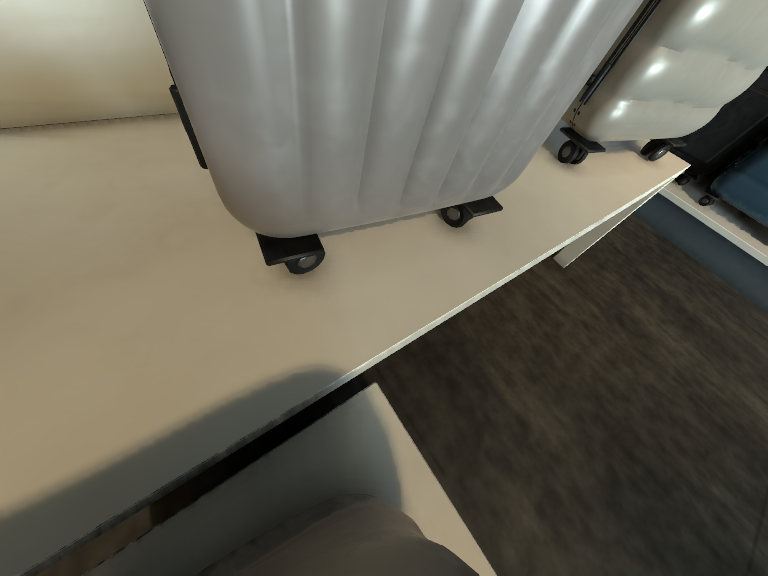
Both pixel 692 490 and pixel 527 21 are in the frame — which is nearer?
pixel 527 21

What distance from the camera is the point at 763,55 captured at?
1.664ft

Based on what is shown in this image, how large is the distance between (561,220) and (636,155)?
1.626 ft

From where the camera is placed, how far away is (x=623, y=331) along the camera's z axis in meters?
1.033

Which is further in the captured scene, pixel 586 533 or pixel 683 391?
pixel 683 391

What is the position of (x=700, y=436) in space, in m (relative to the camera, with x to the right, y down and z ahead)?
(1.000, 0.469, 0.856)

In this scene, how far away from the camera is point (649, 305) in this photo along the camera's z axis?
114.1 cm

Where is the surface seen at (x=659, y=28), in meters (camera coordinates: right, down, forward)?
(0.428, -0.403, 0.421)

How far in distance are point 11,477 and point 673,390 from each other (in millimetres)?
1477

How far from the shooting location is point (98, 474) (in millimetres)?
204

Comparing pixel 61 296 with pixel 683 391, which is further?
pixel 683 391

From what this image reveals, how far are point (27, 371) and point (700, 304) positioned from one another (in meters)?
1.976

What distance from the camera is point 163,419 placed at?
0.751 feet

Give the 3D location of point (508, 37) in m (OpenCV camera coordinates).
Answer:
(0.086, -0.174, 0.188)

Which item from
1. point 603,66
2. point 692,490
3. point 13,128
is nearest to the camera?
point 13,128

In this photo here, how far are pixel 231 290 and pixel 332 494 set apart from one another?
0.820ft

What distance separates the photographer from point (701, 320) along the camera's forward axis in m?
1.154

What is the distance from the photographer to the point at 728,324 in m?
1.173

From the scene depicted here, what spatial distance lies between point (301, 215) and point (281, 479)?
0.279 meters

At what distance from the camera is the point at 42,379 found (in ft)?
0.747

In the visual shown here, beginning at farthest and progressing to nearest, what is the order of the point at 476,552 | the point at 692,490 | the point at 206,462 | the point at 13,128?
1. the point at 692,490
2. the point at 13,128
3. the point at 476,552
4. the point at 206,462

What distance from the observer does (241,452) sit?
2.007 feet

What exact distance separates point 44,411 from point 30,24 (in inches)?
17.38
